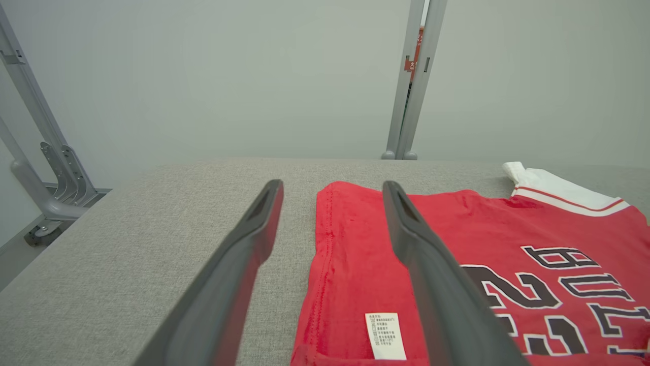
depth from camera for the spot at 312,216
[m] Roughly 0.295 metres from the viewpoint.
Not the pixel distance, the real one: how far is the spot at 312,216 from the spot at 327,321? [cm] Just about 12.4 centimetres.
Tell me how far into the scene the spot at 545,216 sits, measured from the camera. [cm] Maybe 29.6 centimetres.
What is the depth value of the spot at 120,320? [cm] Looks like 19.4 centimetres.
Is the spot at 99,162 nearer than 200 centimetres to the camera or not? yes
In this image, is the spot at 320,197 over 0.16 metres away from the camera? yes
